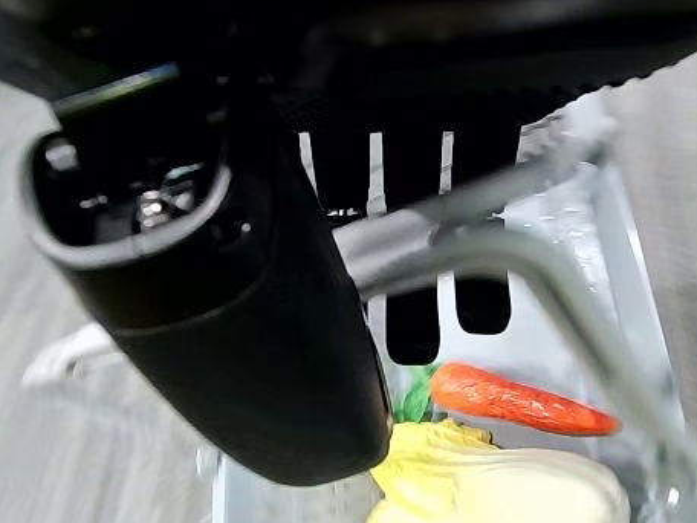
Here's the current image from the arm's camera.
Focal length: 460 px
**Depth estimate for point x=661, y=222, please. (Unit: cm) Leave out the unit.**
64.4

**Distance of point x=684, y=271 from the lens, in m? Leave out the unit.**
0.603

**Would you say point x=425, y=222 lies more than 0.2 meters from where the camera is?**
no

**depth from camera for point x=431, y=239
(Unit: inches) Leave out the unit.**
4.0

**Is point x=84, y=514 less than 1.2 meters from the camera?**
yes

